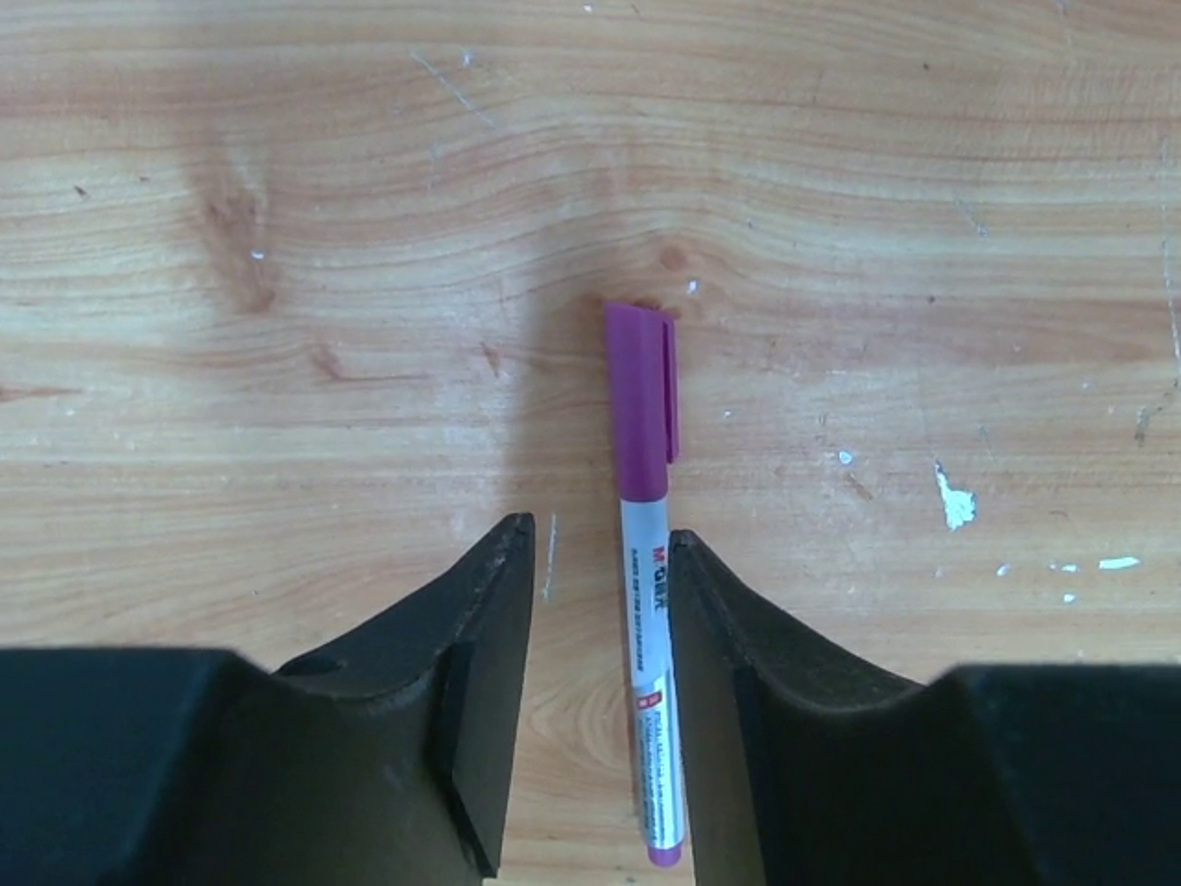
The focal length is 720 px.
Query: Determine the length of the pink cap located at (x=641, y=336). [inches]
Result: 1.6 in
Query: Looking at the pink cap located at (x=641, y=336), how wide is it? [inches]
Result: 0.6 in
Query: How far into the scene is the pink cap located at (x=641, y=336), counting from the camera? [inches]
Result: 5.8 in
